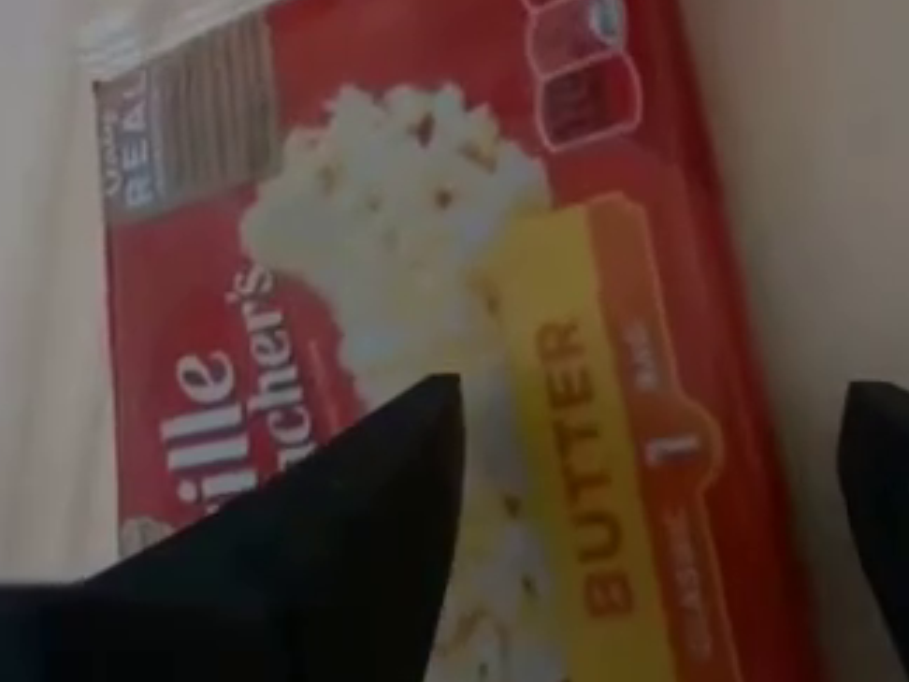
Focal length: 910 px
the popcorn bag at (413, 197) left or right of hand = left
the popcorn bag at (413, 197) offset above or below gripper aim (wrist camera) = 1 inch up
